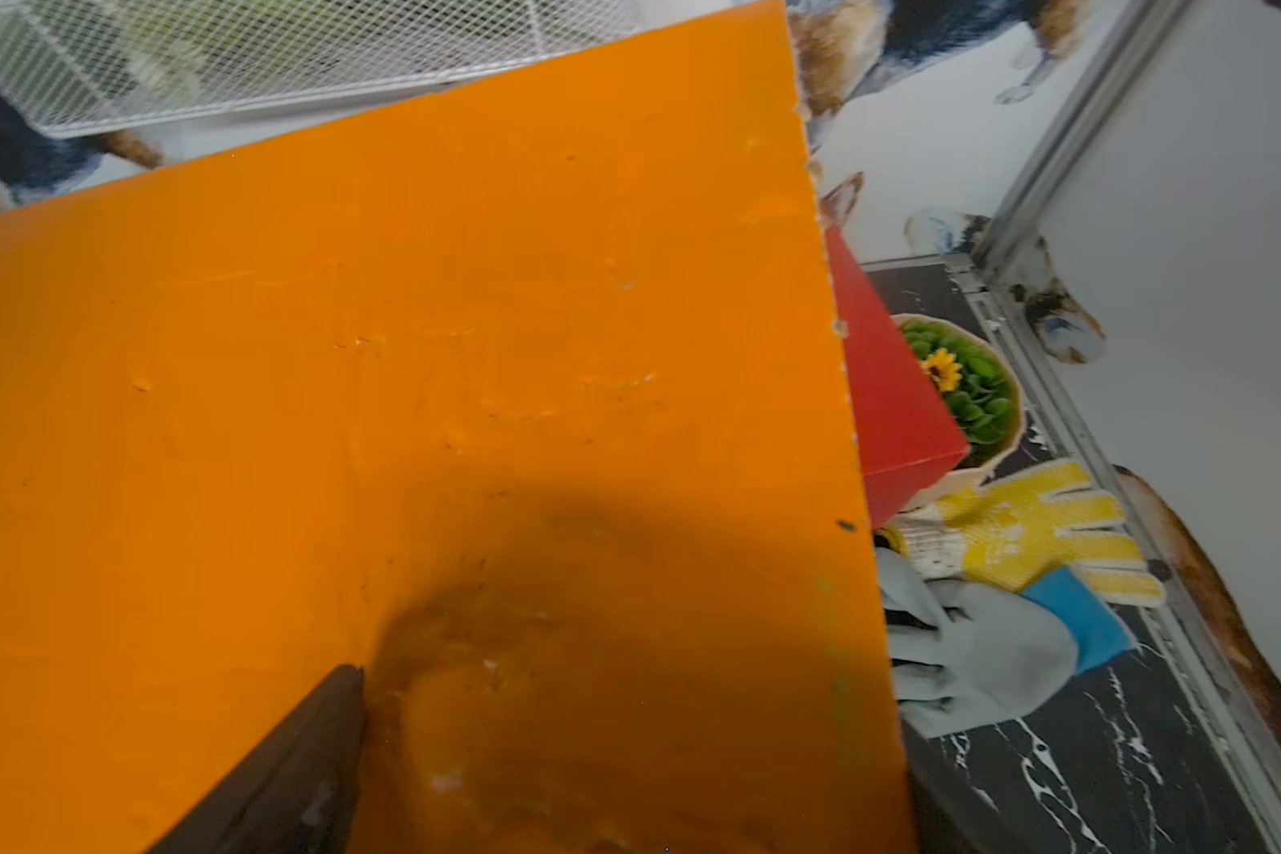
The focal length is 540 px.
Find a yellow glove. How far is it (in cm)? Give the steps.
Position in the image: (1040, 521)
Edge pixels: (1020, 590), (1033, 467)
Span in pixels = sqrt((1033 - 1020)^2 + (590 - 467)^2) = 124 px
Physical span ≈ 10.5 cm
Depth = focal length * physical span / span in pixels = 540 * 10.5 / 124 = 45.7 cm
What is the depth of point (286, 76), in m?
0.33
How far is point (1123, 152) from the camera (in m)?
0.50
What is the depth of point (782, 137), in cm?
10.5
